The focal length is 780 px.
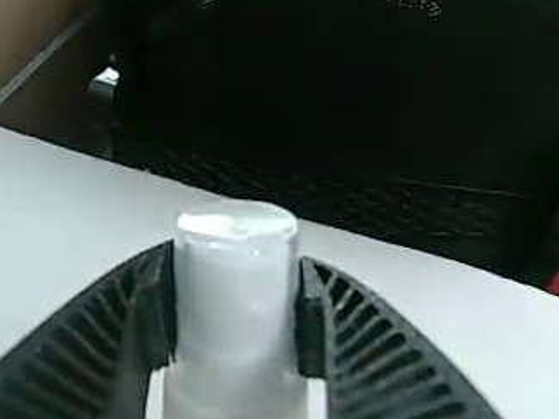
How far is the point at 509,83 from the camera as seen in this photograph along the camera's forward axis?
22.34 inches

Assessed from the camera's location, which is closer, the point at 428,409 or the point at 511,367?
the point at 428,409

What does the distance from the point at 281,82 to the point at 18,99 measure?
0.831m

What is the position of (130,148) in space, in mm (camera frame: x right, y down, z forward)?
(-141, -58, 734)

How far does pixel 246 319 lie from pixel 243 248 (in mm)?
12

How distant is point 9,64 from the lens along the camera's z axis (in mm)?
1303

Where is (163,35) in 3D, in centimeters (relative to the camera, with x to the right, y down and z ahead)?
(-9.5, -14.2, 63.0)

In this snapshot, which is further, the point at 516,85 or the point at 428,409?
the point at 516,85

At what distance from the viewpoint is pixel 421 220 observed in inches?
27.93

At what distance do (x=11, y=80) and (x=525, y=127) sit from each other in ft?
3.217

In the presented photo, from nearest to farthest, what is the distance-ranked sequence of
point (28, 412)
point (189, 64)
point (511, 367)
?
point (28, 412) → point (511, 367) → point (189, 64)

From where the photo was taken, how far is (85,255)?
0.482 meters

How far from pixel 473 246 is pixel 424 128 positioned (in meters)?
0.146

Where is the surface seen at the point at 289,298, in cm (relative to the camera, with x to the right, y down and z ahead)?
(0.2, 1.5, 13.5)

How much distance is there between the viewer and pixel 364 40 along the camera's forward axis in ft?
1.874

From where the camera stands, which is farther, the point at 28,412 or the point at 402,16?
the point at 402,16

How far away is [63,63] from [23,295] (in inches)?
40.69

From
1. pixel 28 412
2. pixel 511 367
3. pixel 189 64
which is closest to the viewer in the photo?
pixel 28 412

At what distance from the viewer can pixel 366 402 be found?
0.328 ft

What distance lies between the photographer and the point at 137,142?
2.395ft

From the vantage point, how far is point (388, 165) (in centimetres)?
67.3

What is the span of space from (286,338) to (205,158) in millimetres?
587

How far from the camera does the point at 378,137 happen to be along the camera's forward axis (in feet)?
2.134
